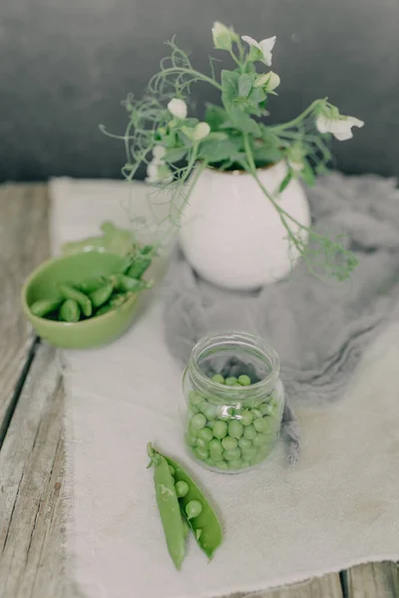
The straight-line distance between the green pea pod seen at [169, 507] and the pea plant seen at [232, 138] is 280 millimeters.
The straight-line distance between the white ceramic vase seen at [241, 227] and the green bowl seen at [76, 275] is 141 millimeters.
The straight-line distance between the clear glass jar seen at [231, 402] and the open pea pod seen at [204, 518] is 77 millimeters.
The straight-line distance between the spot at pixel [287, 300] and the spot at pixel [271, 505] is 192 millimeters.
